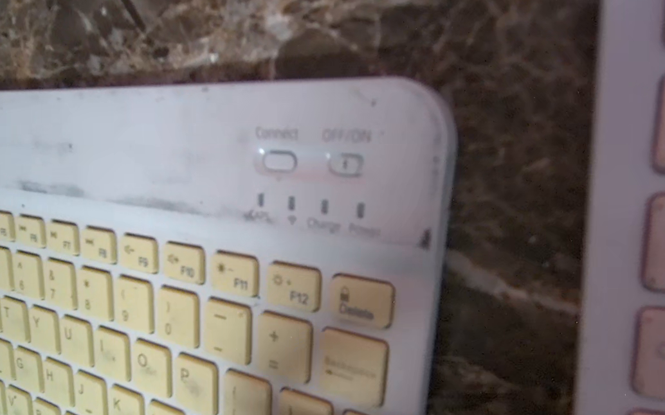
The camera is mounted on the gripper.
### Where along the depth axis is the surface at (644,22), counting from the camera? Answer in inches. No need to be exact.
3 in

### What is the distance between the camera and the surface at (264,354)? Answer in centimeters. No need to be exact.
10 cm

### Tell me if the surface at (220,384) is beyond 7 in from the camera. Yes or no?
no

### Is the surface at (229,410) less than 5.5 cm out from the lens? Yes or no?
no

